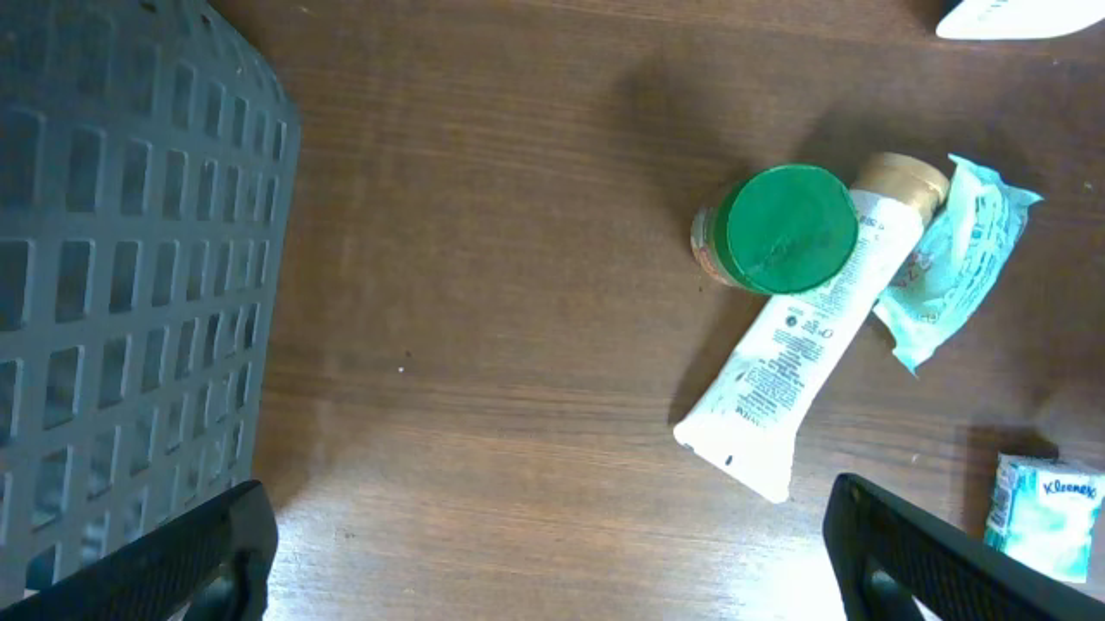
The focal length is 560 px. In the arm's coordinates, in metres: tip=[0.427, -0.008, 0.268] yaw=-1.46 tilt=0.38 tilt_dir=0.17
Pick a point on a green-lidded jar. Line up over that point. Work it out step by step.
Green-lidded jar: at (772, 238)
Where the gripper would land: (563, 332)
Error right in the image ≈ 0.104 m
Error up in the image ≈ 0.057 m
Image right, in the arm's axes = (cos(yaw), sin(yaw)) = (cos(-1.46), sin(-1.46)) = (0.111, -0.994)
Image up, in the arm's axes = (-sin(yaw), cos(yaw)) = (0.994, 0.111)
Move = error right × image right + error up × image up = 0.104 × (0.111, -0.994) + 0.057 × (0.994, 0.111) = (0.068, -0.097) m
New position = tip + move = (0.427, -0.008) + (0.068, -0.097) = (0.495, -0.105) m
Length of the move = √(0.068² + (-0.097)²) = 0.118 m
Lined up to begin with (within 0.02 m)? 0.118 ≥ 0.02, so no
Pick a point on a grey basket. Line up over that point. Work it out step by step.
Grey basket: at (151, 119)
Where the gripper would land: (563, 332)
Error right in the image ≈ -0.149 m
Error up in the image ≈ 0.095 m
Image right, in the arm's axes = (cos(yaw), sin(yaw)) = (cos(-1.46), sin(-1.46)) = (0.111, -0.994)
Image up, in the arm's axes = (-sin(yaw), cos(yaw)) = (0.994, 0.111)
Move = error right × image right + error up × image up = -0.149 × (0.111, -0.994) + 0.095 × (0.994, 0.111) = (0.078, 0.159) m
New position = tip + move = (0.427, -0.008) + (0.078, 0.159) = (0.505, 0.151) m
Length of the move = √(0.078² + 0.159²) = 0.177 m
Lined up to begin with (within 0.02 m)? 0.177 ≥ 0.02, so no
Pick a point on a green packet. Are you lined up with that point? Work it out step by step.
Green packet: at (1048, 490)
Where the gripper would land: (563, 332)
Error right in the image ≈ 0.301 m
Error up in the image ≈ -0.093 m
Image right, in the arm's axes = (cos(yaw), sin(yaw)) = (cos(-1.46), sin(-1.46)) = (0.111, -0.994)
Image up, in the arm's axes = (-sin(yaw), cos(yaw)) = (0.994, 0.111)
Move = error right × image right + error up × image up = 0.301 × (0.111, -0.994) + (-0.093) × (0.994, 0.111) = (-0.059, -0.310) m
New position = tip + move = (0.427, -0.008) + (-0.059, -0.310) = (0.368, -0.318) m
Length of the move = √((-0.059)² + (-0.310)²) = 0.316 m
Lined up (within 0.02 m)? 0.316 ≥ 0.02, so no
